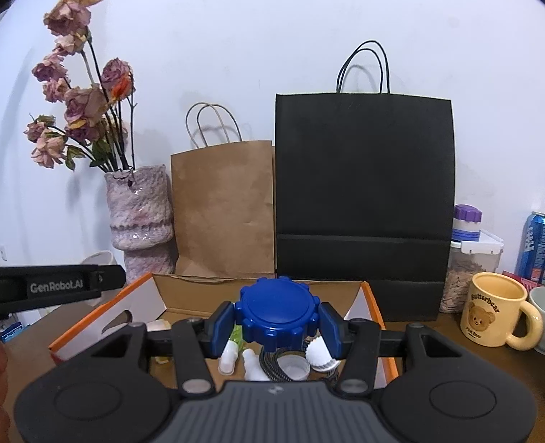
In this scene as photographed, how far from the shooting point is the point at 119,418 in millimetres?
37

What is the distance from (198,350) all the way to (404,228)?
0.33 m

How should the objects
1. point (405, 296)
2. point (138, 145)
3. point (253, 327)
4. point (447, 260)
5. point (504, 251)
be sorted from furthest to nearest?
1. point (138, 145)
2. point (504, 251)
3. point (405, 296)
4. point (447, 260)
5. point (253, 327)

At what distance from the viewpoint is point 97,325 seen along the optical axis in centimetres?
25.6

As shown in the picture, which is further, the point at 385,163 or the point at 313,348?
the point at 385,163

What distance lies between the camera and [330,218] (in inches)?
14.07

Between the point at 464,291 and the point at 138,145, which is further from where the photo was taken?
the point at 138,145

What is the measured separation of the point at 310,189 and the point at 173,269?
1.097 feet

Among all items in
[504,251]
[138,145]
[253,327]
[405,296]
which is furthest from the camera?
[138,145]

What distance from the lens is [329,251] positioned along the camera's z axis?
36.5 cm

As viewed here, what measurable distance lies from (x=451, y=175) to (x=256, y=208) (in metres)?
0.30

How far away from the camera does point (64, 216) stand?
65.5 centimetres

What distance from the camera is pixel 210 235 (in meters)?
0.45

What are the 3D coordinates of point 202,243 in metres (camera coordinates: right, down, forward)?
(-0.124, 0.037, 0.465)

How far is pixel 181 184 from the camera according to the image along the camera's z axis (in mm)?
478

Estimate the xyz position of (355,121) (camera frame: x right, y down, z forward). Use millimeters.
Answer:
(109, -135, 327)

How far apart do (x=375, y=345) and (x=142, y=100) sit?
0.63 m

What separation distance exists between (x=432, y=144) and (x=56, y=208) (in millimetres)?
986

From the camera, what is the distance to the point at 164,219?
0.47 meters

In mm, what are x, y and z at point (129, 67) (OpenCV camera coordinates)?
(-219, -243, 318)

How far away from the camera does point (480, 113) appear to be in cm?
35.7

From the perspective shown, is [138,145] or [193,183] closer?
[193,183]

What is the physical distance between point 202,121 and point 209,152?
0.10m
